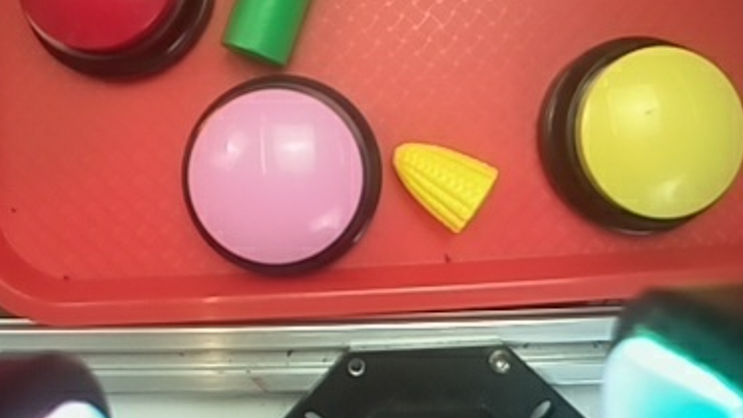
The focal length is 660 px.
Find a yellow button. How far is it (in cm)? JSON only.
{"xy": [664, 132], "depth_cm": 27.8}
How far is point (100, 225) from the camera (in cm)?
31.5
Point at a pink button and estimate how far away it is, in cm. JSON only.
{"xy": [279, 170], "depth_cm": 27.2}
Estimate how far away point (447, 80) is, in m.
0.317
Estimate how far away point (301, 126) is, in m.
0.275
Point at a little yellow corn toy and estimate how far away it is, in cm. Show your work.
Position in the image: (447, 188)
Edges: (400, 145), (481, 206)
Apparent span = √((481 - 400)² + (206 - 145)²) = 101 px
Actual span ≈ 4.6 cm
Depth = focal length · actual span / apparent span = 660 · 4.6 / 101 = 30.1 cm
